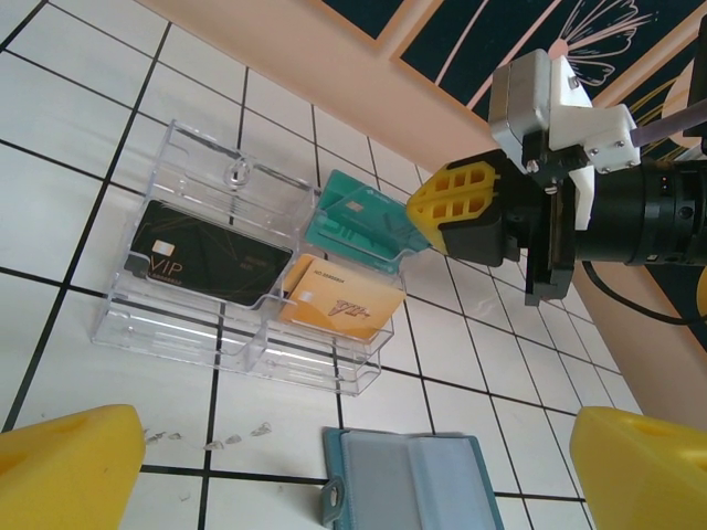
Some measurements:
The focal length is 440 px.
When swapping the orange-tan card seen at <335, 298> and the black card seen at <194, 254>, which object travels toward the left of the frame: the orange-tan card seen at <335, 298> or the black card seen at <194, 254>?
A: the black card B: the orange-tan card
B
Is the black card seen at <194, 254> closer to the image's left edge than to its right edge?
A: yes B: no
A
